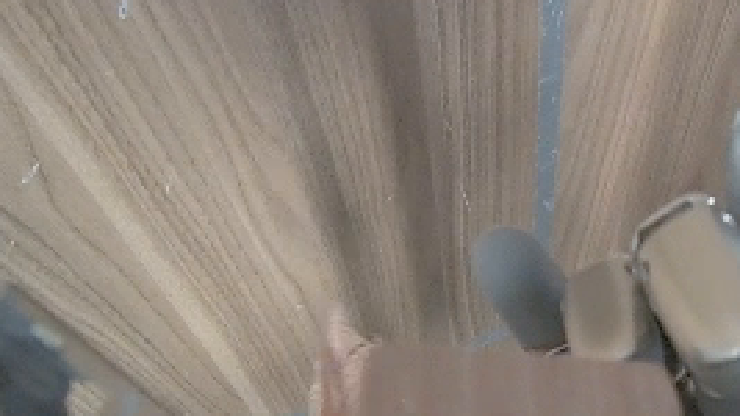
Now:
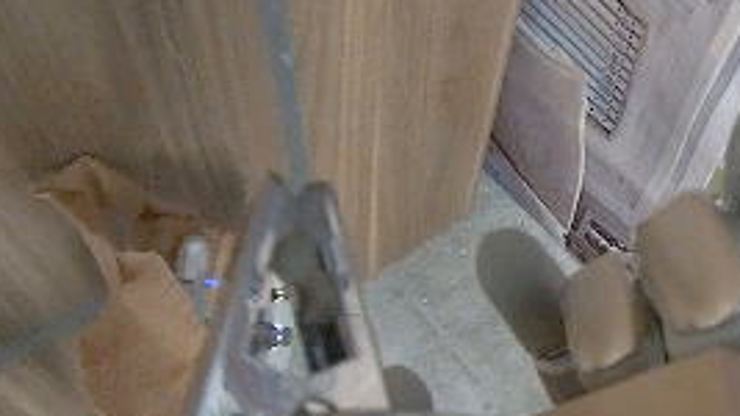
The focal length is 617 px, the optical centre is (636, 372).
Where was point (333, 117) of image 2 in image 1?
[574, 253]
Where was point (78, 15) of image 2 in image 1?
[405, 169]
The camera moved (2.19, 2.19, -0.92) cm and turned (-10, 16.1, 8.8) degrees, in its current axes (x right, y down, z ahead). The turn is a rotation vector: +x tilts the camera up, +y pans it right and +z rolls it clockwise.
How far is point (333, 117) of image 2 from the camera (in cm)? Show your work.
In image 1: (574, 253)
Lens distortion: small, but non-square pixels can throw off triangulation
Estimated depth ≈ 53.6 cm
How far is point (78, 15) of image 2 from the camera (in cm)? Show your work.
In image 1: (405, 169)
Lens distortion: small, but non-square pixels can throw off triangulation
Estimated depth ≈ 32.9 cm
